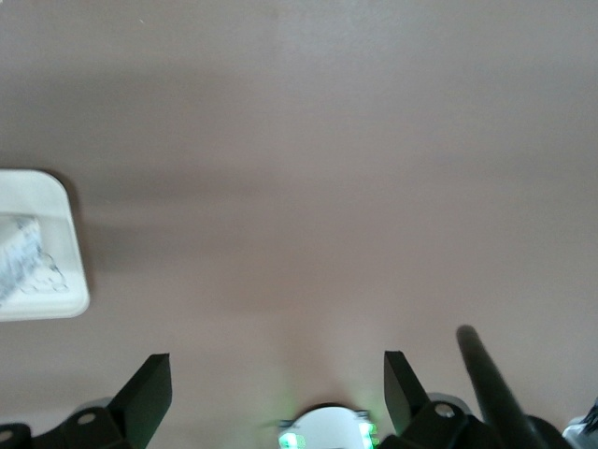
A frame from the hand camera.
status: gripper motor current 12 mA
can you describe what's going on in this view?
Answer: the camera is looking at a plain, pale greyish-beige surface that's mostly empty. a white tray with rounded corners is partly in view on the left, with something white and blue-patterned in it. along the bottom edge there are black gripper parts and a white rounded piece with glowing green lights.
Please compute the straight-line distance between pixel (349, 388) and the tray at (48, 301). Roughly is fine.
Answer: ~54 cm
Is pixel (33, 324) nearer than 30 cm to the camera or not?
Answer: No.
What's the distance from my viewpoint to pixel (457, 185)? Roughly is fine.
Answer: Close to 55 cm.
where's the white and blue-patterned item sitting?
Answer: it's in the white tray on the left.
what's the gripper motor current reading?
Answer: it's 12 mA
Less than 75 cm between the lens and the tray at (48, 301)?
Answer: Yes.
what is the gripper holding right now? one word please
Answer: nothing
